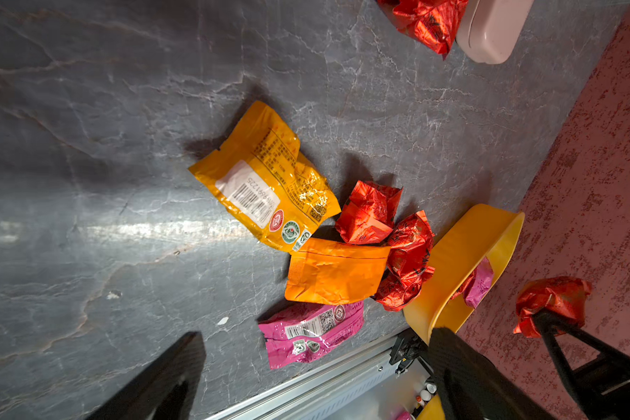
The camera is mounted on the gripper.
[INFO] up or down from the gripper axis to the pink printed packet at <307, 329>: down
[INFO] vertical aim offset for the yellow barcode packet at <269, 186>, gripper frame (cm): up 4
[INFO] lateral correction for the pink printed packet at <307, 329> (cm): left 1
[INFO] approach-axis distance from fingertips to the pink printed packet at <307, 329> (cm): 8
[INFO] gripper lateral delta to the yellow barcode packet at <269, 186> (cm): left 3
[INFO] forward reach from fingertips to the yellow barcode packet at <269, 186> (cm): 6
